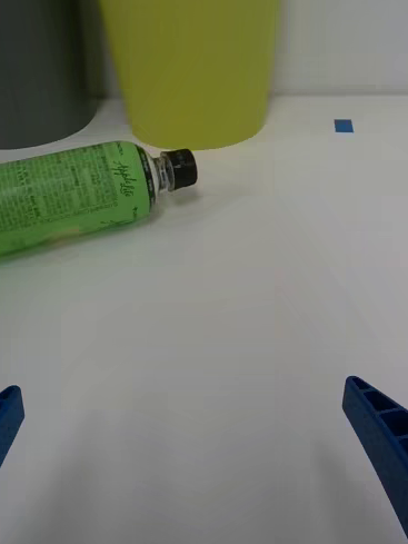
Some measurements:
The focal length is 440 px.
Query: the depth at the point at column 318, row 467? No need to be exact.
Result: 19cm.
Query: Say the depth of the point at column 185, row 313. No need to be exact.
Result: 27cm.
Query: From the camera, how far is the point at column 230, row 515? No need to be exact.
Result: 18cm.
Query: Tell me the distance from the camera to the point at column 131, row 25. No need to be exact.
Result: 38cm.
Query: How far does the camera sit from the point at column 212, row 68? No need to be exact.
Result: 40cm.
